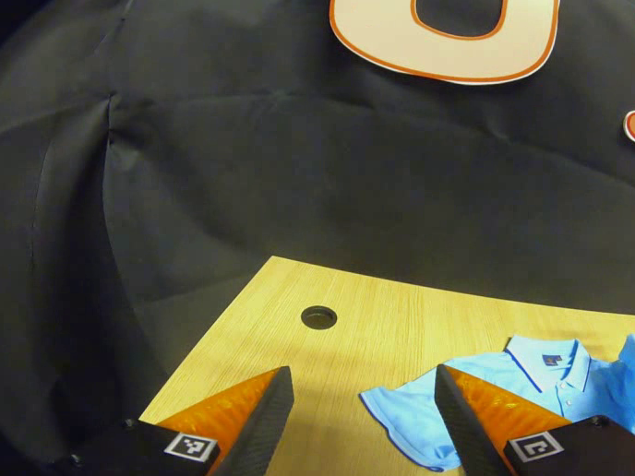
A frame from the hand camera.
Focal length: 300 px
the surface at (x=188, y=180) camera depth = 44.1 cm
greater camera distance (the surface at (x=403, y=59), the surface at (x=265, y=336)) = the surface at (x=265, y=336)
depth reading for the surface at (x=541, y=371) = 30.6 cm
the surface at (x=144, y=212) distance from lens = 42.0 cm
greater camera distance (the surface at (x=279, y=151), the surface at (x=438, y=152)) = the surface at (x=279, y=151)
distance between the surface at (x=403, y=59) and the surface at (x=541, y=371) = 54.9 cm
